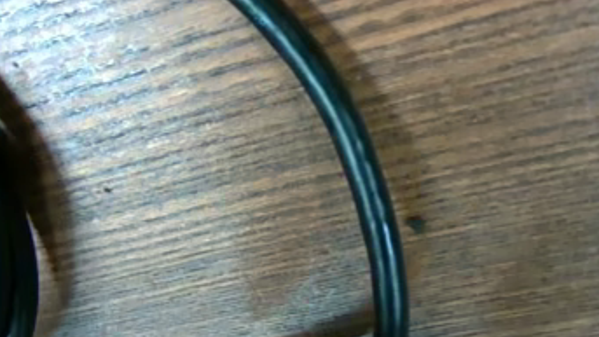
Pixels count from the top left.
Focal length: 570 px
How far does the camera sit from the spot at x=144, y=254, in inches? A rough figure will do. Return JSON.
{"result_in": 4}
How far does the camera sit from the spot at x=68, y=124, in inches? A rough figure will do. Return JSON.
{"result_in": 4}
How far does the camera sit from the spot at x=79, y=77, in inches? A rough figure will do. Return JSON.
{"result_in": 4}
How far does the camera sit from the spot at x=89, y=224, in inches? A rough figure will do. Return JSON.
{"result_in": 4}
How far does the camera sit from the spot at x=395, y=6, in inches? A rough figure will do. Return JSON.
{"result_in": 3}
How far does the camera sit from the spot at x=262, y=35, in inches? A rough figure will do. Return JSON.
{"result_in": 3}
